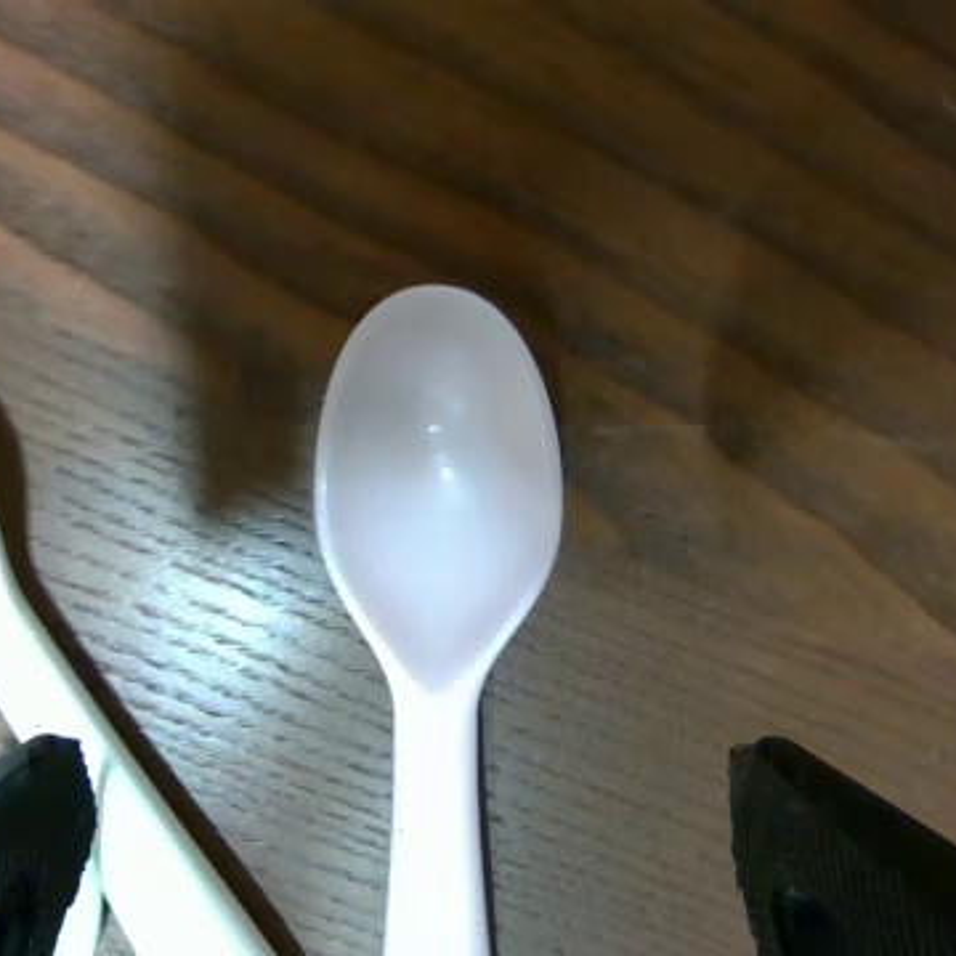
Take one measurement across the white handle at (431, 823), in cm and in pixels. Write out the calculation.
Physical span ~ 1.4 cm
Edge pixels: (394, 823), (479, 823)
Span in the image = 479 - 394 = 85 px
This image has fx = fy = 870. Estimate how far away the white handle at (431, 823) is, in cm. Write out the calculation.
Distance from the camera = focal length * physical span / span in the image = 870 * 1.4 / 85 = 14.3 cm
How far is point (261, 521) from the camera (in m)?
0.127
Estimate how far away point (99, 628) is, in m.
0.134
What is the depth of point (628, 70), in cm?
10.6
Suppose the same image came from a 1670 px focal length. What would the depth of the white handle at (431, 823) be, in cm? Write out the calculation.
Distance from the camera = focal length * physical span / span in the image = 1670 * 1.4 / 85 = 27.5 cm
